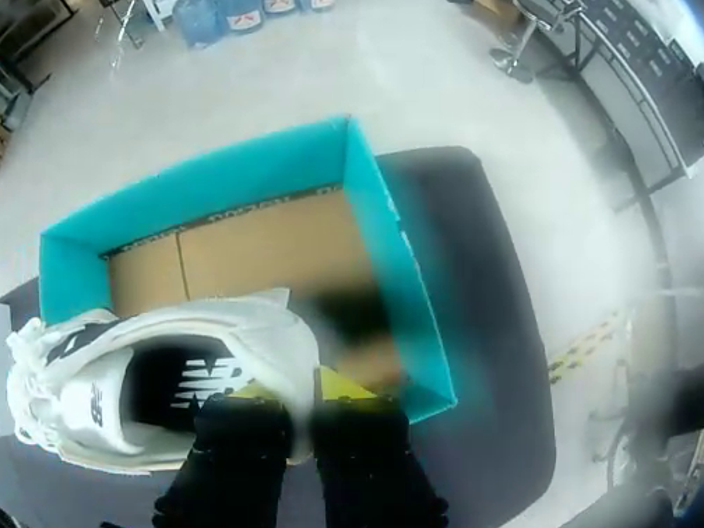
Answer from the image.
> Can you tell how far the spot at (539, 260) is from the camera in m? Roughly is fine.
Maybe 1.3 m.
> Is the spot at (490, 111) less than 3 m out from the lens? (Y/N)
Y
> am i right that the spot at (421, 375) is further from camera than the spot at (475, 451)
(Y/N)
N
